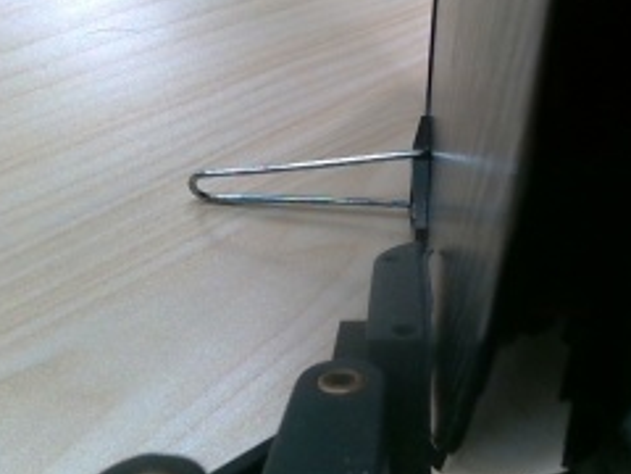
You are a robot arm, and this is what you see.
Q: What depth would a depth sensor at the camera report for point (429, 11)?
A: 26.1 cm
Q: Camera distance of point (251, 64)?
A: 22.8 cm
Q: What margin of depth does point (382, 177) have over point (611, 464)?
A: 14.1 cm
